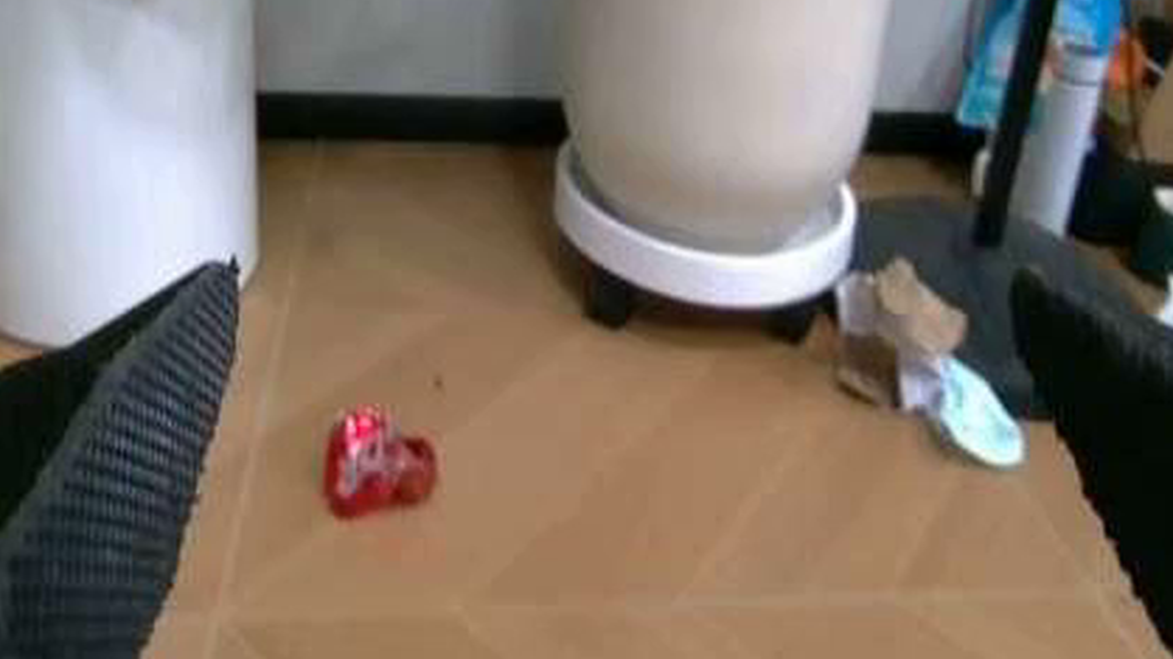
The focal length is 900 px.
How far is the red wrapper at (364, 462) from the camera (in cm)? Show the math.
Real size ~ 11.0 cm
Opposite edges: (324, 462), (436, 462)
Apparent size = 436 - 324 = 112 px
Depth = focal length * real size / apparent size = 900 * 11.0 / 112 = 88.4 cm
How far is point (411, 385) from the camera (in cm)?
103.0
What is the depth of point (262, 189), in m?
1.361
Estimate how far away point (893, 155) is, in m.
1.598
